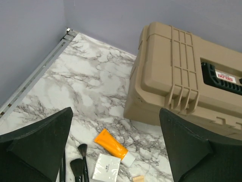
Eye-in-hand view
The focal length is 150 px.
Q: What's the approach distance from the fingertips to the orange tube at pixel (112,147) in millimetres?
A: 61
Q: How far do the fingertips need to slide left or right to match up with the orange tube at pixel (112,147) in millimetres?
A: left by 18
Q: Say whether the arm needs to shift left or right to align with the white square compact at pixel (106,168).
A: left
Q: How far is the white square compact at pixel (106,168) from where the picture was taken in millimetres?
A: 342
